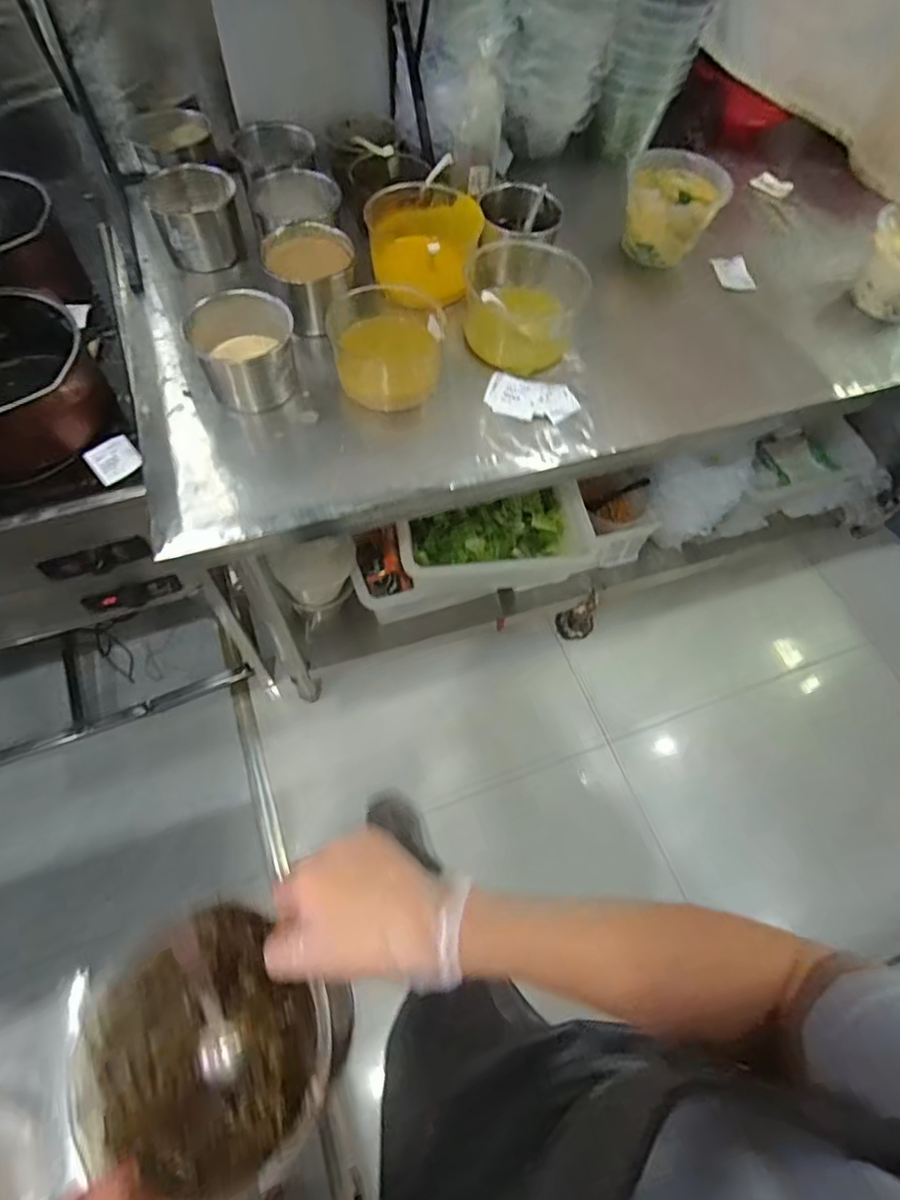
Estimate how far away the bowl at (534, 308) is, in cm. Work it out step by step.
Opposite edges: (526, 238), (526, 378)
Actual span ≈ 20.9 cm
Span in pixels = 378 − 238 = 140 px
Focal length ≈ 580 px
Depth = focal length × actual span ÷ span in pixels = 580 × 20.9 ÷ 140 = 86.6 cm
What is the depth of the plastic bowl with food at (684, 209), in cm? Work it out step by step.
Opposite edges: (667, 148), (667, 269)
Actual span ≈ 20.4 cm
Span in pixels = 269 − 148 = 121 px
Depth = focal length × actual span ÷ span in pixels = 580 × 20.4 ÷ 121 = 97.8 cm
